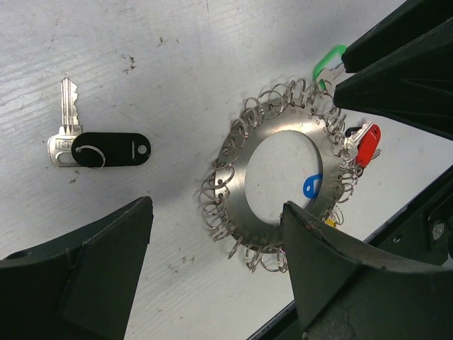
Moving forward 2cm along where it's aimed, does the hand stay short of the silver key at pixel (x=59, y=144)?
Yes
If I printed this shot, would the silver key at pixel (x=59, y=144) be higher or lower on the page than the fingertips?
Higher
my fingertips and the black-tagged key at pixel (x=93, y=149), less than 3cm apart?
No
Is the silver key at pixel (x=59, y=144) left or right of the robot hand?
Left
